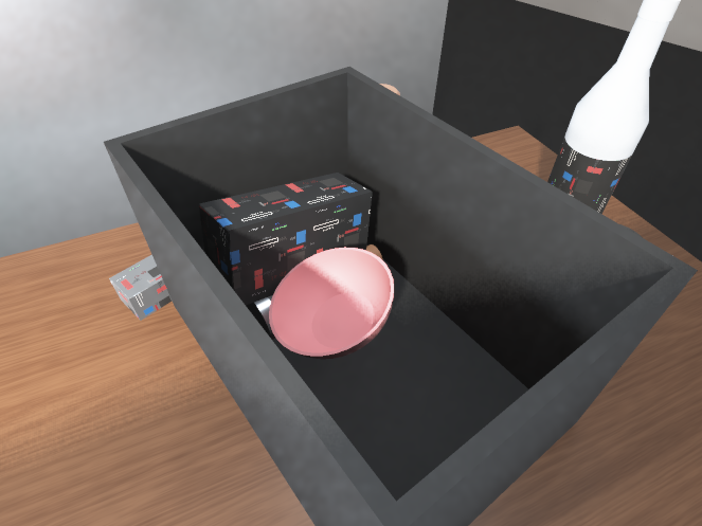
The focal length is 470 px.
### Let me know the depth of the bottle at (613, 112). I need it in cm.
48.5

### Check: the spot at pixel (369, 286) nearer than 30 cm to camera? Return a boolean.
False

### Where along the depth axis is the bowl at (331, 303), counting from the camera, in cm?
47.1

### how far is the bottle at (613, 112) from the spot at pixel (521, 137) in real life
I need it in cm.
35.8

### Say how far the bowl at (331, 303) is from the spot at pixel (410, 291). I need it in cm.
13.9

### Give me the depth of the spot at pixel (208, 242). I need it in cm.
44.5

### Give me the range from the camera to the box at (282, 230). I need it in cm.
43.3

